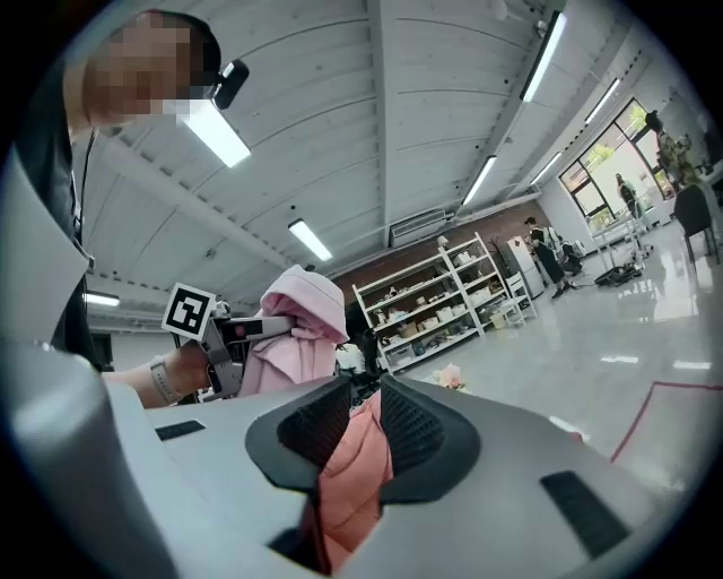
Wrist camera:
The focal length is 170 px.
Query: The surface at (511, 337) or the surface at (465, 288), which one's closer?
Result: surface at (511, 337)
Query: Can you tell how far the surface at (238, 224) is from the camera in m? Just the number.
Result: 1.97
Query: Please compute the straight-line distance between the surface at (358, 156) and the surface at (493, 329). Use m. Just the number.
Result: 4.14
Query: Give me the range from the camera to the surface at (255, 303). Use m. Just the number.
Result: 4.53
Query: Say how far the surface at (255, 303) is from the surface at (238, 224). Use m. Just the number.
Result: 3.22
